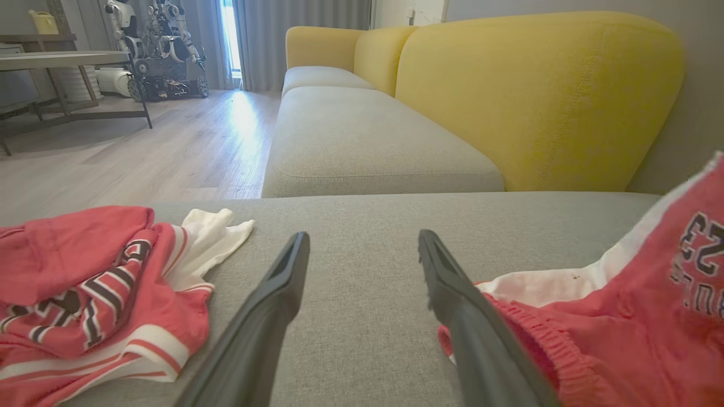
**which one is more distant the crumpled red-and-white jersey at 85,293 or the spot at pixel 131,98**
The spot at pixel 131,98.

**Calculate the distance from the crumpled red-and-white jersey at 85,293 to the grey cushion at 362,340.**
I'd say 198 mm.

**please estimate depth for the spot at pixel 397,390**
That's 177 mm.

**farther from camera: the spot at pixel 607,133 than the grey cushion at 362,340? Yes or no?**
yes

**Judging by depth only, is the spot at pixel 395,144 nearer to the viewer than the spot at pixel 406,92? Yes or no?**
yes

